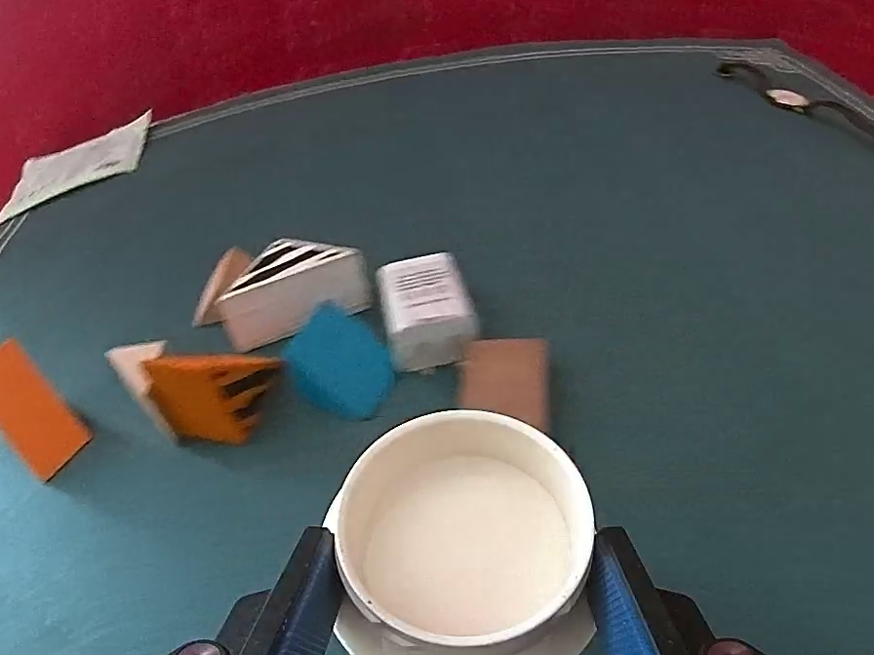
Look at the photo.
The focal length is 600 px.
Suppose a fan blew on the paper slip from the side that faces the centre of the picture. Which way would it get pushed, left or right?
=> left
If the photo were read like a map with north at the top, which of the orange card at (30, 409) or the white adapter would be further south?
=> the orange card
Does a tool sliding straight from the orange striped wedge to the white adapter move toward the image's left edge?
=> no
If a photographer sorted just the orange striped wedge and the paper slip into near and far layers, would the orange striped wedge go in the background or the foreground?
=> the foreground
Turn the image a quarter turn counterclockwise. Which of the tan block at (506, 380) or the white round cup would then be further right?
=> the white round cup
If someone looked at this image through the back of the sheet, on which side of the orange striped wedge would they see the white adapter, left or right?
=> left
